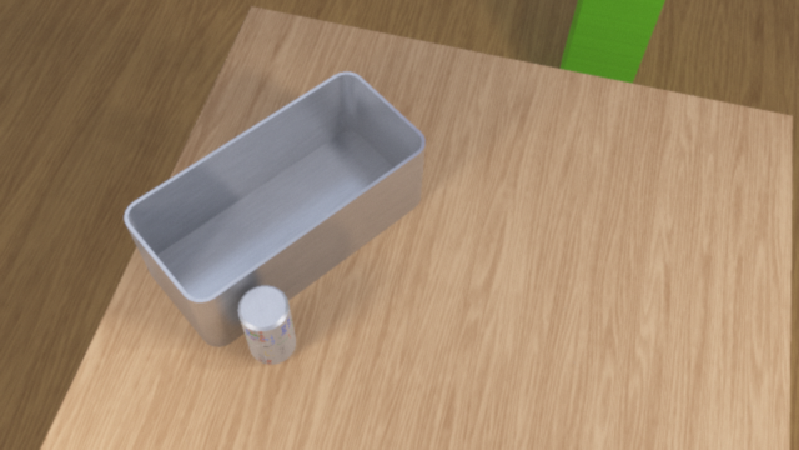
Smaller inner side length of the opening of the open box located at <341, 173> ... 0.181 m
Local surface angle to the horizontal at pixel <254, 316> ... 1°
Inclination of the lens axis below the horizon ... 59°
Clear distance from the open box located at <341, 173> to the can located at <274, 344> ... 0.007 m
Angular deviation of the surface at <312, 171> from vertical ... 90°
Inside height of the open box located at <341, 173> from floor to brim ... 0.139 m
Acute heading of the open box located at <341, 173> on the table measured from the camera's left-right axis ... 41°
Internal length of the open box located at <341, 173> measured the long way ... 0.396 m
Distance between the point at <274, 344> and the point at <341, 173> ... 0.339 m
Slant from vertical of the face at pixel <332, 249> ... 0°
